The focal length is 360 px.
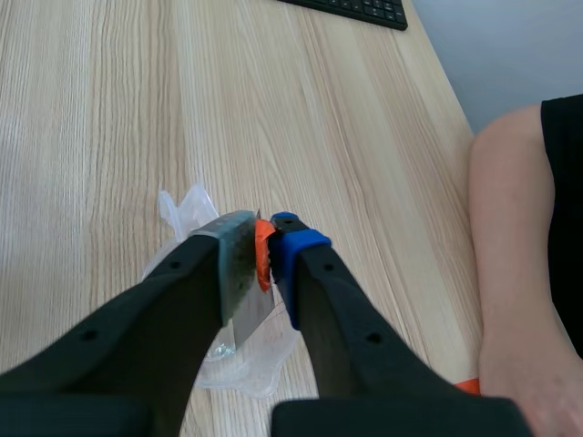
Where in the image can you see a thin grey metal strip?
[238, 273]

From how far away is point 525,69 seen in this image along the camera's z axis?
60.6 cm

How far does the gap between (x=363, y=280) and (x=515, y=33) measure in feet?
1.73

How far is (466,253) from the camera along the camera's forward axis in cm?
39.4

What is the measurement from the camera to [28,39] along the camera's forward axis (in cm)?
32.1

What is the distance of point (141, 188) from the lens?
11.75 inches

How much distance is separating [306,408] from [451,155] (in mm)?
470

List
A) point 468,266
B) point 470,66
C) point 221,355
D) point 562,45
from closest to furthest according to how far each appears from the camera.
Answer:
1. point 221,355
2. point 468,266
3. point 562,45
4. point 470,66

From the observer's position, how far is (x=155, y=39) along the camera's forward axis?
0.37 m

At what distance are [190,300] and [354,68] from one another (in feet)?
1.47

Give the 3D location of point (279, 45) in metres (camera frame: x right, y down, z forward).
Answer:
(-0.021, -0.210, 0.434)

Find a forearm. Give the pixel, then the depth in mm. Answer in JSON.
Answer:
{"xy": [519, 273], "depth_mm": 345}

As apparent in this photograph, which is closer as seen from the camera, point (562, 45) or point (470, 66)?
point (562, 45)

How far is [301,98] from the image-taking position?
0.41 metres

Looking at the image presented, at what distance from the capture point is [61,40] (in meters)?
0.33

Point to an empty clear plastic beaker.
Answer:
(250, 364)

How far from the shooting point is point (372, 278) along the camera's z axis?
1.112 ft

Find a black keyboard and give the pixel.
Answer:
[355,10]

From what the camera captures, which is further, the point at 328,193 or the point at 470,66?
the point at 470,66

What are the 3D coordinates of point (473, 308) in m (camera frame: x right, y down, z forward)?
(0.182, 0.095, 0.365)

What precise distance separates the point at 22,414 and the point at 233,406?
24.0cm
